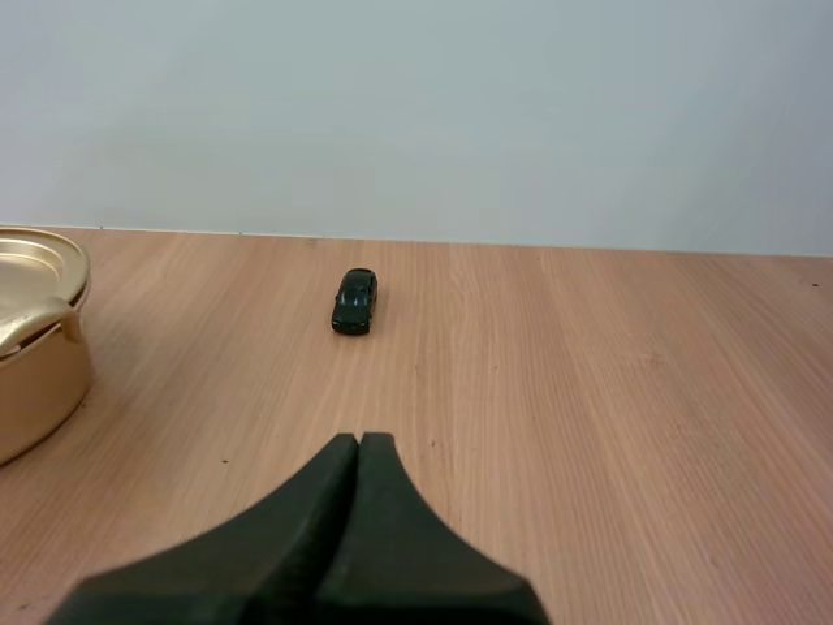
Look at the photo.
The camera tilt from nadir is 55°.
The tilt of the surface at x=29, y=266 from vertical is 86°.
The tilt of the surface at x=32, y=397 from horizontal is 70°.
